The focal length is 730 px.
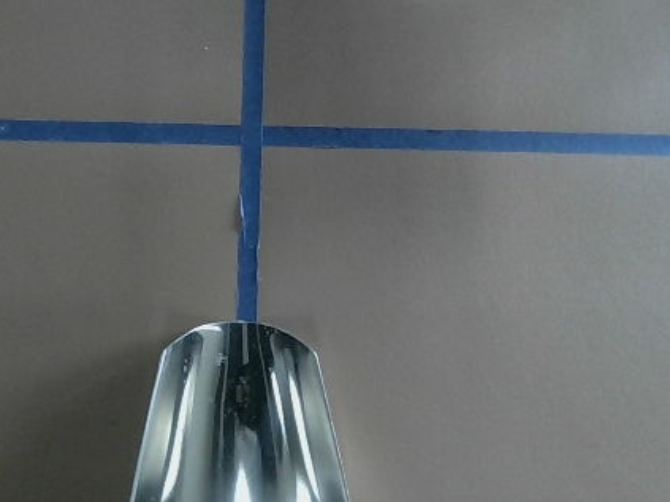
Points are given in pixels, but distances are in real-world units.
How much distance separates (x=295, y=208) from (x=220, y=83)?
7.0 cm

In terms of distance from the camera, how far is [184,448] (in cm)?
31.4

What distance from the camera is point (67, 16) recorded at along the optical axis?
344mm

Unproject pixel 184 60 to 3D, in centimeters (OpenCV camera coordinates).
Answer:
(-7.2, -9.1, 34.8)

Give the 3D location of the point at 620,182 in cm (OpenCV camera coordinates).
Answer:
(13.6, -3.3, 36.6)

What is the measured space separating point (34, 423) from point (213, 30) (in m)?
0.20

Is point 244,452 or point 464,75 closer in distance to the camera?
point 244,452

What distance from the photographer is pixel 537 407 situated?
35.6cm

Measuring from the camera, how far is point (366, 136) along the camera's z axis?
13.96 inches

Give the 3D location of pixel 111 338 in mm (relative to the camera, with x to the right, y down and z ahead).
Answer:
(-105, 41, 338)

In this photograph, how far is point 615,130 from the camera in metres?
0.37

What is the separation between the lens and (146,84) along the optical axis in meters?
0.35

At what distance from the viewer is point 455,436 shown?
1.152 feet

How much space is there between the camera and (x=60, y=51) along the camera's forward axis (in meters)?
0.34

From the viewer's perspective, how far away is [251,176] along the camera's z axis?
1.143ft

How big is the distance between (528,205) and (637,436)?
4.81 inches

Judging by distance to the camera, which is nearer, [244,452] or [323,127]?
[244,452]

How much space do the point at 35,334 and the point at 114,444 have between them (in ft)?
0.21

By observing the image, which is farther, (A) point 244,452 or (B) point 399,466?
(B) point 399,466

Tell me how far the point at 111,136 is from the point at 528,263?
20.8 cm

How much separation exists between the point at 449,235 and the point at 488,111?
0.06m
